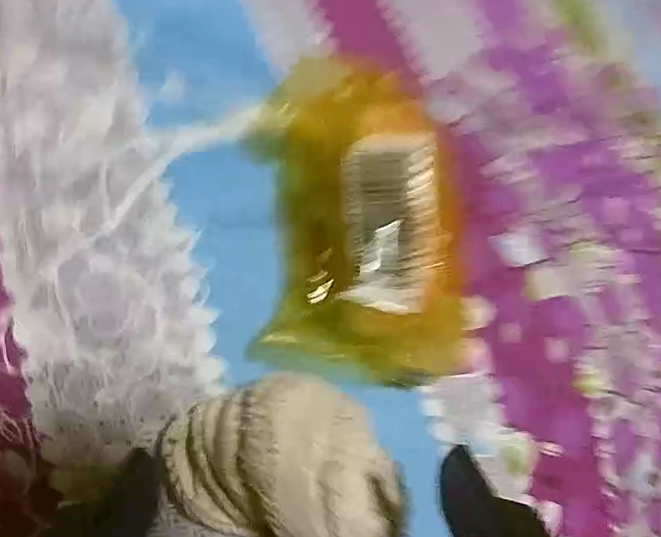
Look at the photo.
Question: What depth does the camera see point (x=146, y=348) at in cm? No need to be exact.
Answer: ~15 cm.

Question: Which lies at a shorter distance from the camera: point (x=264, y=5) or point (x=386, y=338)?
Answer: Point (x=386, y=338).

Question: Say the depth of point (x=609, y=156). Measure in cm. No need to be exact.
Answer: ~27 cm.

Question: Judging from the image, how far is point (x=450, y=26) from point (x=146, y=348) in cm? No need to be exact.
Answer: ~24 cm.

